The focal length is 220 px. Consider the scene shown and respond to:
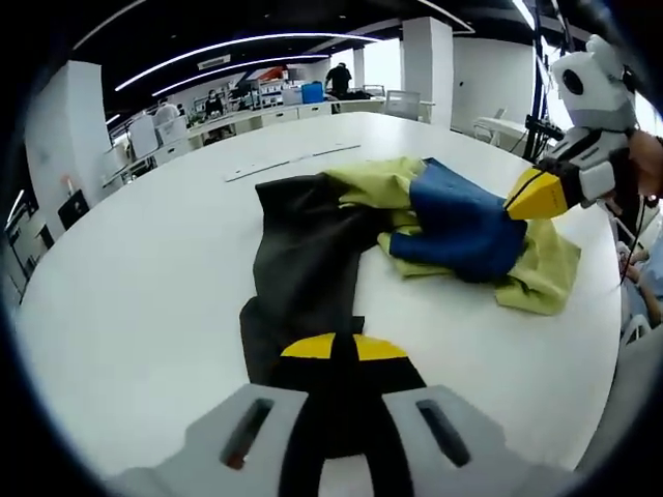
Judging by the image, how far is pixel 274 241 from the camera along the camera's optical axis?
0.634ft

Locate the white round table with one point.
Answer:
(124, 300)

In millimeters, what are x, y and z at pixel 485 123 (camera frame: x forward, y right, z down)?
(1548, 1405, -1168)

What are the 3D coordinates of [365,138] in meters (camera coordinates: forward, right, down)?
(0.512, 0.061, -0.269)

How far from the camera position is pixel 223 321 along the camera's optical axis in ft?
0.457

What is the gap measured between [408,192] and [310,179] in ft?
0.310

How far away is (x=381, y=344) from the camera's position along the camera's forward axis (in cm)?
10.0

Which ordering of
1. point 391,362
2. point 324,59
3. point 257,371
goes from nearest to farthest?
point 391,362 → point 257,371 → point 324,59

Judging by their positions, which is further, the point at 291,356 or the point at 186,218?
the point at 186,218

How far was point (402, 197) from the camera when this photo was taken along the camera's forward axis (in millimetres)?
177

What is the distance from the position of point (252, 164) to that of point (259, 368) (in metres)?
0.412

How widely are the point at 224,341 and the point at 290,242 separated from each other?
0.099 m

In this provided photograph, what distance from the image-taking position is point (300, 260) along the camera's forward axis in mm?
159

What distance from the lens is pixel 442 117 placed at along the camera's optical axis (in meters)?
3.528

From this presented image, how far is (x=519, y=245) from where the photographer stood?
13.3cm

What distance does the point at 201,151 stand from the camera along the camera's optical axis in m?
0.644

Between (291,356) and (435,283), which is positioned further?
(435,283)

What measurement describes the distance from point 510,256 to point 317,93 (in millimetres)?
2717
